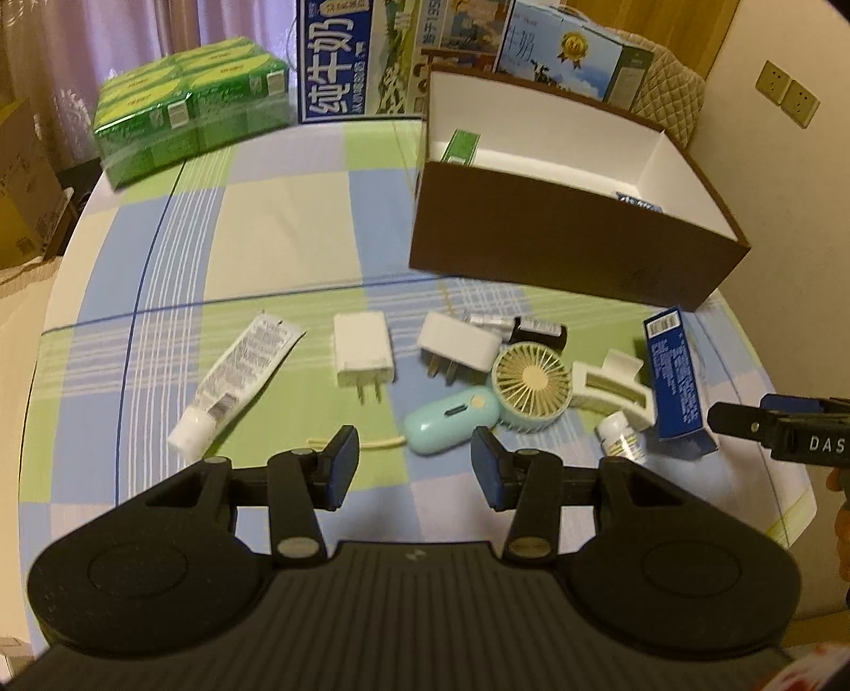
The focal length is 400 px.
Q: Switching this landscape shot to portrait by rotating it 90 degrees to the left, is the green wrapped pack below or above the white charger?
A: below
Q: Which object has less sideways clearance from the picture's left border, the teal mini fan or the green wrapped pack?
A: the green wrapped pack
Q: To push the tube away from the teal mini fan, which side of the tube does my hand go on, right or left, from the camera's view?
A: right
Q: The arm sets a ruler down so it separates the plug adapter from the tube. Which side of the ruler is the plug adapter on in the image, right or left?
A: right
